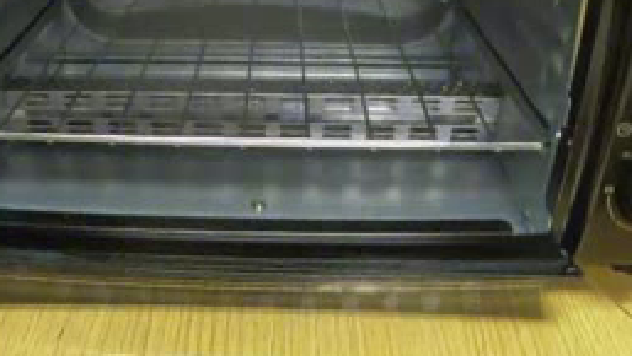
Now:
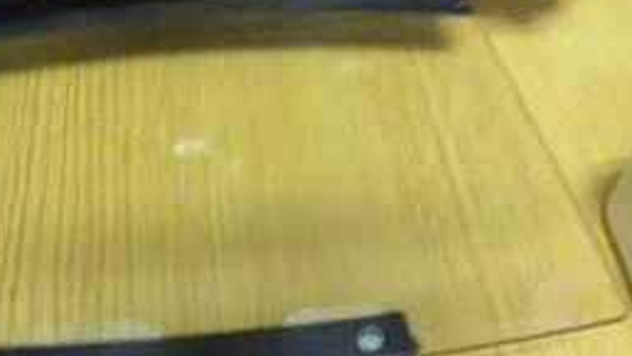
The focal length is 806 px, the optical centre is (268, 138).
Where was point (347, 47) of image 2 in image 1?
[455, 316]
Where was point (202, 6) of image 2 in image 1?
[322, 263]
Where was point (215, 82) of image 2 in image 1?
[323, 338]
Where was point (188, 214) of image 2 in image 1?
out of view
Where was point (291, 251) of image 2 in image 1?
out of view
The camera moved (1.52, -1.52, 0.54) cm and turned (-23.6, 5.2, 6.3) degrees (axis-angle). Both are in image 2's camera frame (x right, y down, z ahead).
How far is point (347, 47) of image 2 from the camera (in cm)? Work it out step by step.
Same point in image 1: (455, 316)
Lens distortion: too large to triangulate
Depth ≈ 30.2 cm
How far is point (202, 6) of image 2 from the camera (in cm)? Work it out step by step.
Same point in image 1: (322, 263)
Lens distortion: too large to triangulate
Depth ≈ 27.8 cm
